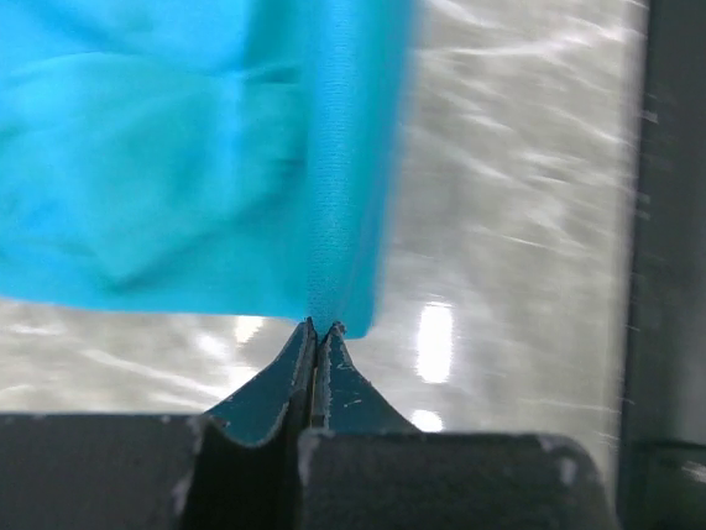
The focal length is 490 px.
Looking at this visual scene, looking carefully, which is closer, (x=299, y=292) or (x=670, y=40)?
(x=299, y=292)

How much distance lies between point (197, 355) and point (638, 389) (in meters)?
0.282

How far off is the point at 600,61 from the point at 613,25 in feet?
0.082

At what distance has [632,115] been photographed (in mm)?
317

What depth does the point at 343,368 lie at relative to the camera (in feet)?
0.348

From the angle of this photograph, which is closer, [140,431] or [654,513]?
[140,431]

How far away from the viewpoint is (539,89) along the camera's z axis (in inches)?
12.31

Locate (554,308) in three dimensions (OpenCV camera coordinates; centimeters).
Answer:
(12.9, 2.8, 31.2)

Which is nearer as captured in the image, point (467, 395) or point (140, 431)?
point (140, 431)

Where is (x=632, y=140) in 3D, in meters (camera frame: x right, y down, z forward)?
(0.180, -0.081, 0.317)

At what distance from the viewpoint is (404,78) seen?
1.005ft

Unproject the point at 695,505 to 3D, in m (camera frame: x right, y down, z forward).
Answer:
(0.220, 0.155, 0.309)

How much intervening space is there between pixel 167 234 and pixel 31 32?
0.141 meters

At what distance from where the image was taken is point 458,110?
308 millimetres

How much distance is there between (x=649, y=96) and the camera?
317 millimetres

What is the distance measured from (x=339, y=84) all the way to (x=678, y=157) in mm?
259

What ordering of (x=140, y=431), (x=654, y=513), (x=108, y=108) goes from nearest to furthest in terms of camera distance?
(x=140, y=431)
(x=108, y=108)
(x=654, y=513)

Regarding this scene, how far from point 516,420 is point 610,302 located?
9.8 cm

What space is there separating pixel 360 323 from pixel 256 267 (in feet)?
0.236

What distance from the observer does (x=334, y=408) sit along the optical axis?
3.30 inches

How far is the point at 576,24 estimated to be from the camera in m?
0.315

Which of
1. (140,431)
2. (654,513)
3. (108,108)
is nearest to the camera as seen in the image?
(140,431)

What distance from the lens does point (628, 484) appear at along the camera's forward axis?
31.2cm
